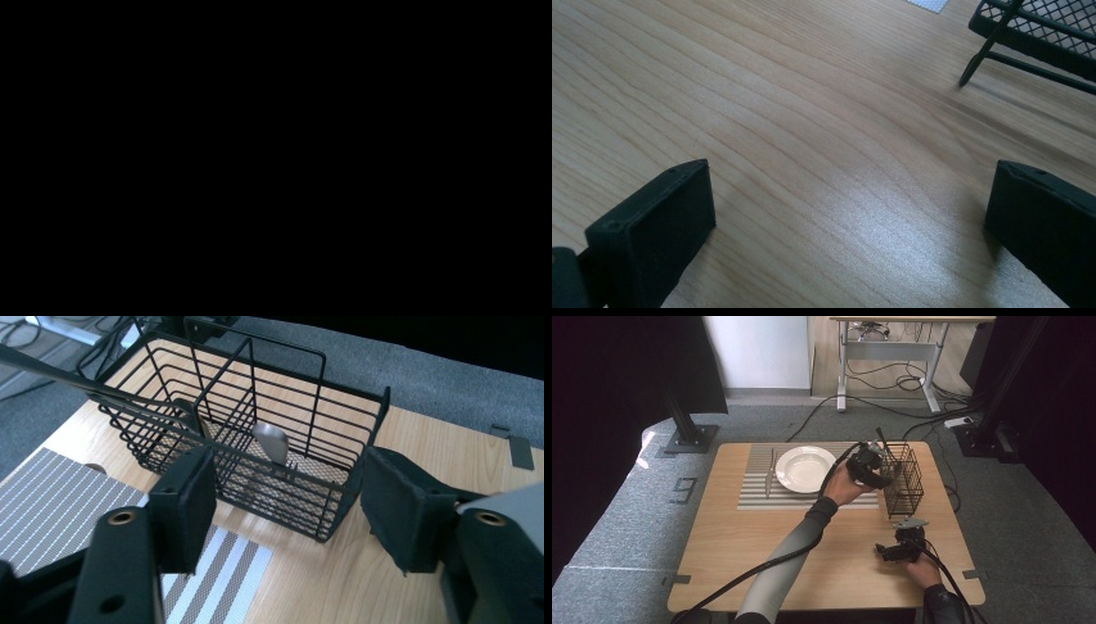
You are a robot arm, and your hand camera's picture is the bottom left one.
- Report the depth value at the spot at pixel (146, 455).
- 285 millimetres
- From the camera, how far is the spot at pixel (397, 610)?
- 241 millimetres
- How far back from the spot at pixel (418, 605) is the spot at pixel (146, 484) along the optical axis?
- 60 millimetres
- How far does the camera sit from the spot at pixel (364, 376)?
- 1301 millimetres
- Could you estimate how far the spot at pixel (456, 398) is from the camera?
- 1225 millimetres
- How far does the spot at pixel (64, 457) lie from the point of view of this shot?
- 321 millimetres
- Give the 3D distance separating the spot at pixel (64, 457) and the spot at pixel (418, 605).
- 400 millimetres
